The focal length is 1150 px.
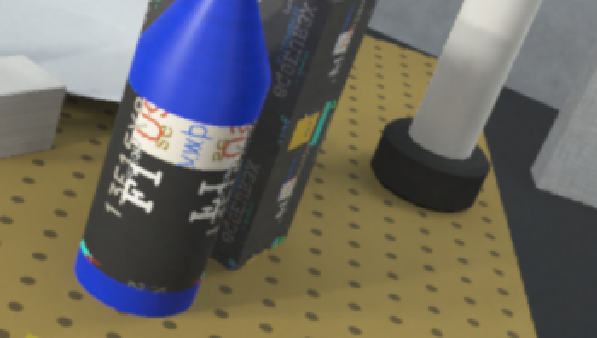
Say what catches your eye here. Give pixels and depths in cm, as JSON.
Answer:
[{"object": "block", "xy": [2, 106], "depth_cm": 62.2}, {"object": "bottle", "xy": [179, 137], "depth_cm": 51.1}]

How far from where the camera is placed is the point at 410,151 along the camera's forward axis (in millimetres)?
763

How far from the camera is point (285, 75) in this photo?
0.575 meters

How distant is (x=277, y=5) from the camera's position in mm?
568

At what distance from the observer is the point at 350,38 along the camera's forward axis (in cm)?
60.0

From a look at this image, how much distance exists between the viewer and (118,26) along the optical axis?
2.850 ft

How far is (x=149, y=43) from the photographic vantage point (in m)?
0.511
